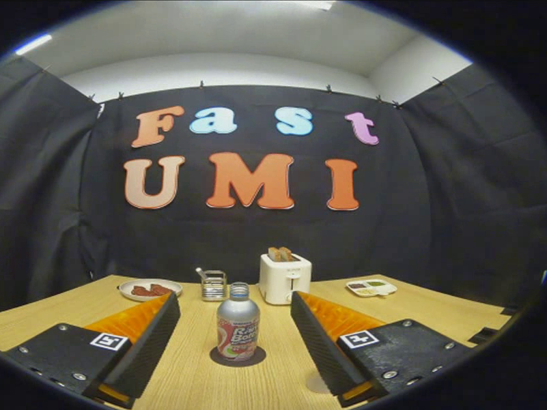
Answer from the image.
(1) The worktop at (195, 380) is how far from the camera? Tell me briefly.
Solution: I'd estimate 21.6 centimeters.
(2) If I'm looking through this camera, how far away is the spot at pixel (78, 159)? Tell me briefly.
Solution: Around 83.7 centimeters.
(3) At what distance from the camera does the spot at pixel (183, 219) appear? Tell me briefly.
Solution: The depth is 91.8 centimeters.
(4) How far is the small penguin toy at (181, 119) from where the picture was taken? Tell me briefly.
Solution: I can't see the small penguin toy here.
